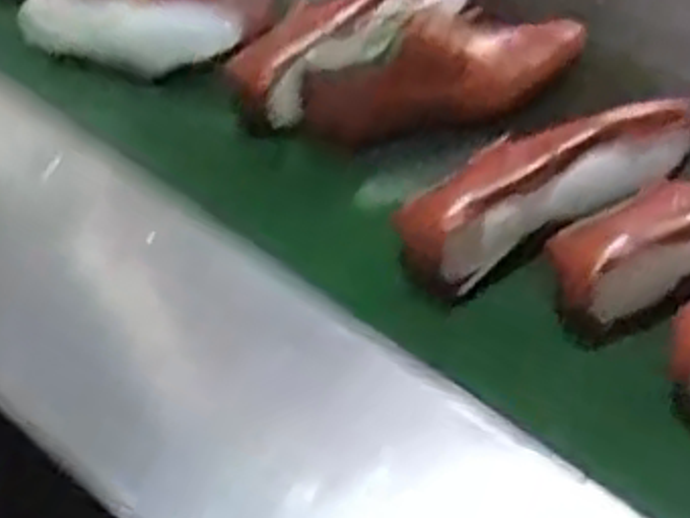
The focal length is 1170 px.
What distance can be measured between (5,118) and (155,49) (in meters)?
0.259

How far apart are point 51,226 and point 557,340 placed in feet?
2.398

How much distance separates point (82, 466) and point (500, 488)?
1.006 feet

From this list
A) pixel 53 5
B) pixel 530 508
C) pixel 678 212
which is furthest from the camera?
pixel 53 5

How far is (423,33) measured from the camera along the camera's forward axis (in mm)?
1134

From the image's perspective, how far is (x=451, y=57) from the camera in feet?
3.784

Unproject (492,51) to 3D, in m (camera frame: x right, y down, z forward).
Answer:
(0.144, -0.203, 1.150)

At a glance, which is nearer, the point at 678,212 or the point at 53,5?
the point at 678,212

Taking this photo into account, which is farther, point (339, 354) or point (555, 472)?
point (339, 354)

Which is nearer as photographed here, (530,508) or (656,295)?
(530,508)

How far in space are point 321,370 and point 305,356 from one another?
0.028m

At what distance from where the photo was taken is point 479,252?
0.962 metres

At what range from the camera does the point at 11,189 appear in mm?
1463

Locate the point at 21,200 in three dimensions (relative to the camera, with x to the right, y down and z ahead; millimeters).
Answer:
(-376, -68, 1457)

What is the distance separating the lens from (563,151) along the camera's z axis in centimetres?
95.0

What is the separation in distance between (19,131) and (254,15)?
15.10 inches

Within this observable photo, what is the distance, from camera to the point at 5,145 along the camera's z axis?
4.786ft

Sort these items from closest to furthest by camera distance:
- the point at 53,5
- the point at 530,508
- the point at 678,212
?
the point at 530,508 → the point at 678,212 → the point at 53,5

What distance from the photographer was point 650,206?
35.80 inches

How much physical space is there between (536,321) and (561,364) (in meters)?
0.040

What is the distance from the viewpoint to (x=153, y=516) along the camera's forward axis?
0.848m

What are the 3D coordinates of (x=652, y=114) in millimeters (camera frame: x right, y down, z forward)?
(258, -122, 969)

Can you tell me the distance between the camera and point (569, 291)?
93.6 centimetres
